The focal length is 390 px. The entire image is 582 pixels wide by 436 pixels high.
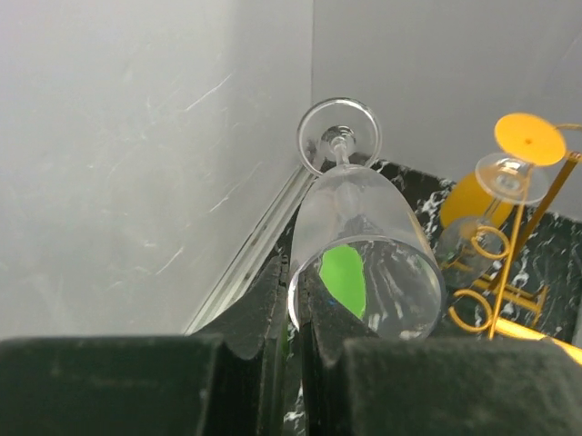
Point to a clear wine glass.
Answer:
[362, 236]

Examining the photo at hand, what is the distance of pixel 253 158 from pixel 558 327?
58.3cm

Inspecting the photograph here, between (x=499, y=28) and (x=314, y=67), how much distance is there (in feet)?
1.113

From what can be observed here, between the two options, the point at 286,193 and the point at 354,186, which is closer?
the point at 354,186

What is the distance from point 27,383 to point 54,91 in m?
0.357

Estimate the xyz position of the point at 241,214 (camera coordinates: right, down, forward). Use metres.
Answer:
(-0.091, -0.006, 0.728)

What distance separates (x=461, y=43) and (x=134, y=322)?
0.661 metres

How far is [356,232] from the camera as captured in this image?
0.131 meters

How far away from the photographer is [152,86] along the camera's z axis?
41.7 cm

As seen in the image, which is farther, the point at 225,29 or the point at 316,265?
the point at 225,29

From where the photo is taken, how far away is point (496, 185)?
14.97 inches

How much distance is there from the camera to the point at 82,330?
1.468 feet

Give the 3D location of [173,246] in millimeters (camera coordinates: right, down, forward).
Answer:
(-166, 41, 559)

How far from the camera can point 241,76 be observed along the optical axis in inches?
22.34

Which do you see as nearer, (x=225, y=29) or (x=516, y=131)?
(x=516, y=131)

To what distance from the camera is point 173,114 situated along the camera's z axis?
462 mm

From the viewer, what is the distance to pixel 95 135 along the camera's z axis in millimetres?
373

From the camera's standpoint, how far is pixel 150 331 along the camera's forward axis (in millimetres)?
580
